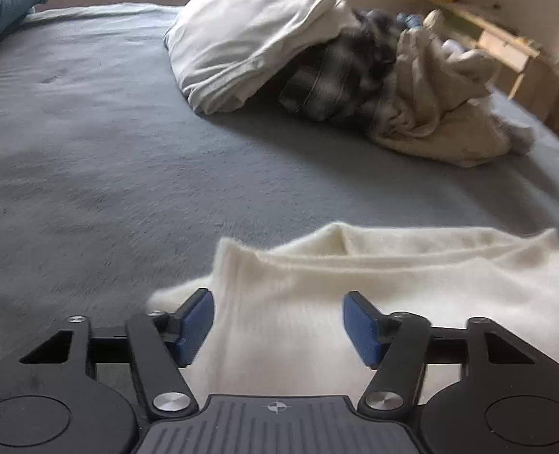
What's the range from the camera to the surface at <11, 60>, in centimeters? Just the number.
44.9

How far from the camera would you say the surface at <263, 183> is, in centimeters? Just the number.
33.5

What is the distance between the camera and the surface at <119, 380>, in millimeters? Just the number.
182

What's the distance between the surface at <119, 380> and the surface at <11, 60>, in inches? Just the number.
23.6

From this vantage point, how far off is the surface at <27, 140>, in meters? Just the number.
0.311

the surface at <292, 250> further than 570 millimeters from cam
no

